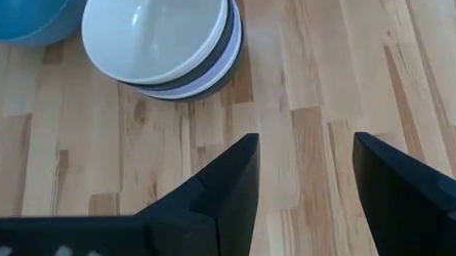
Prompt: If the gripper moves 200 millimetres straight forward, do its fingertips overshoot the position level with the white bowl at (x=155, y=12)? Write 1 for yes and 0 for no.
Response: 0

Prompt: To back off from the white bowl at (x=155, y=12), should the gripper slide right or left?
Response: right

